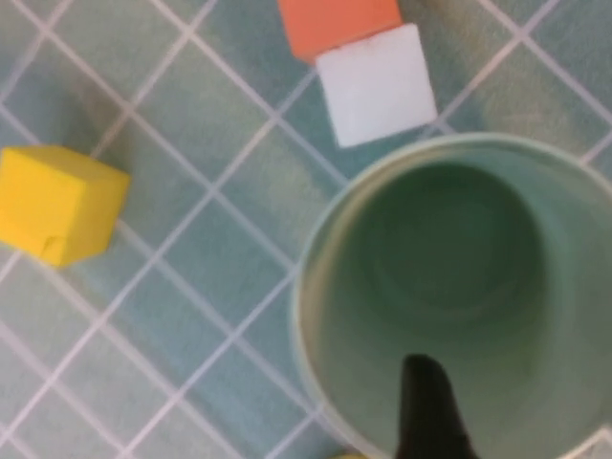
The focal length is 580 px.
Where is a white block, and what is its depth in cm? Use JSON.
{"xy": [375, 78], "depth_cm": 19.3}
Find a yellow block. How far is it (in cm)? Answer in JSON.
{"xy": [62, 198], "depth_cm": 21.3}
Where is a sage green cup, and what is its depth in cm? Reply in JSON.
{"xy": [464, 253], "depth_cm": 21.9}
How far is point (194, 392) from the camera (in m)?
0.257
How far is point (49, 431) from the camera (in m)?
0.274
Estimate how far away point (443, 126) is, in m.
0.219
